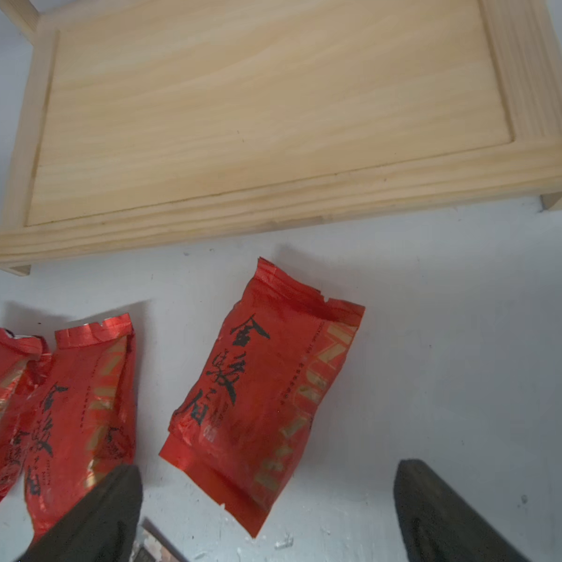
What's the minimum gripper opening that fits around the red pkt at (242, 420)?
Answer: ~4.8 centimetres.
